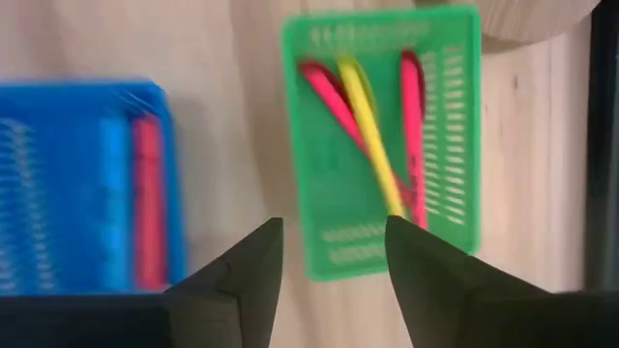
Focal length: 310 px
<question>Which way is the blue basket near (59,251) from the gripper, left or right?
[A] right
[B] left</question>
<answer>[B]</answer>
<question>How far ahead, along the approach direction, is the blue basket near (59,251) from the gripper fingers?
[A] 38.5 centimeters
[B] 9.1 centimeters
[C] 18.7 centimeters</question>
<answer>[B]</answer>
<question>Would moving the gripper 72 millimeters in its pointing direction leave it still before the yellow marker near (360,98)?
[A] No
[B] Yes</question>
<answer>[B]</answer>
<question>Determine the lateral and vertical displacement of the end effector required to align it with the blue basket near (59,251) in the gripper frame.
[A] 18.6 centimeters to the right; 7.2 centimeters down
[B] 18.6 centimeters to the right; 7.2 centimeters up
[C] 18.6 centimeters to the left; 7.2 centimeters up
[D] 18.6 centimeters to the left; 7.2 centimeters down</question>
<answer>[D]</answer>
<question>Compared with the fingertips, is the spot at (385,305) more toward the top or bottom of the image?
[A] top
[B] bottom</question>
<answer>[B]</answer>
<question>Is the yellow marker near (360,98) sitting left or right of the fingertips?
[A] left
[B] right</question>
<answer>[B]</answer>
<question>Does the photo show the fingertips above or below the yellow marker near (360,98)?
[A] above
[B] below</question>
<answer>[B]</answer>
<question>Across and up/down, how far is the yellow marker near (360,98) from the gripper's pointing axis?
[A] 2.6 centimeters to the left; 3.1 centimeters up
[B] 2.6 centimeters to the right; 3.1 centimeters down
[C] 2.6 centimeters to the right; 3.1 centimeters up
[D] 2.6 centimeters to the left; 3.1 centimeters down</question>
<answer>[C]</answer>
